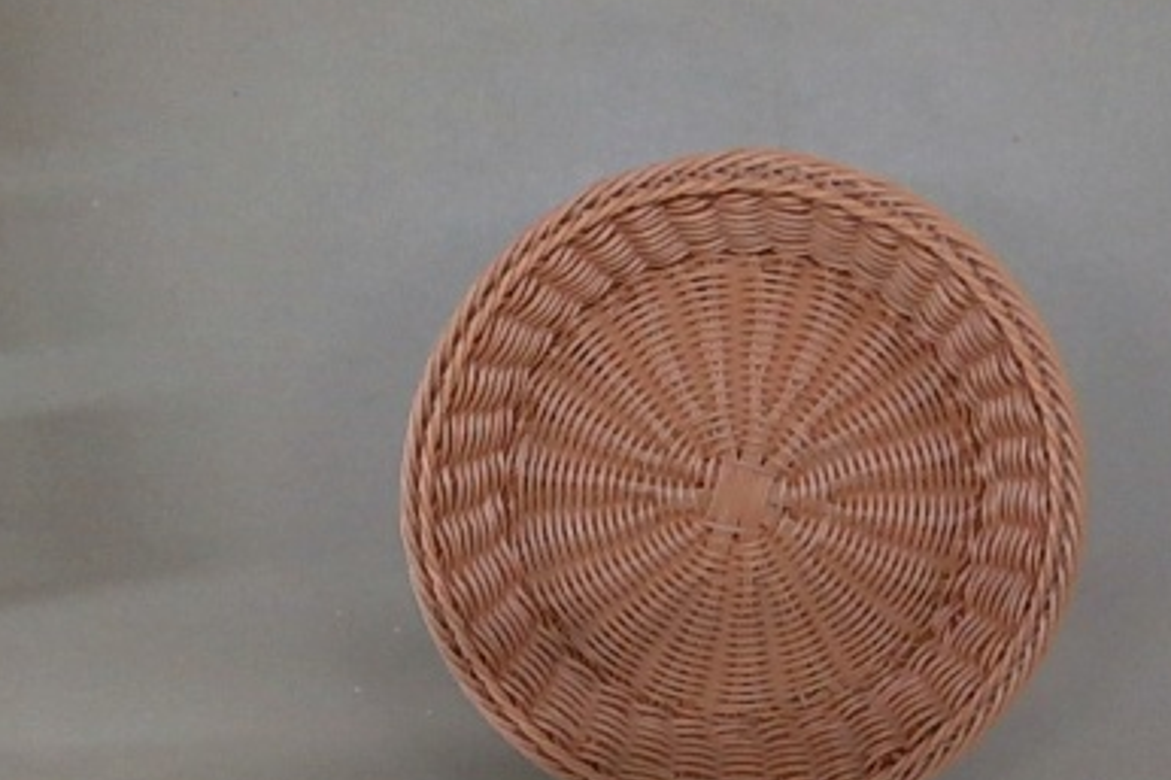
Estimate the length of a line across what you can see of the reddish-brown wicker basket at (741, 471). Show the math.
Physical size ≈ 28.9 cm
Edge pixels: (404, 490), (1081, 490)
Size in the image = 1081 - 404 = 677 px
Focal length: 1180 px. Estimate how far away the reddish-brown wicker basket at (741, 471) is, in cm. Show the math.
Distance from the camera = focal length · physical size / size in the image = 1180 · 28.9 / 677 = 50.4 cm
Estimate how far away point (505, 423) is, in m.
0.534
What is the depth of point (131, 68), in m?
0.530
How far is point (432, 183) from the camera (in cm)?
53.7
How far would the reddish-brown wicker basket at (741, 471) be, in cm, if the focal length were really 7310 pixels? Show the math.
Distance from the camera = focal length · physical size / size in the image = 7310 · 28.9 / 677 = 312.1 cm
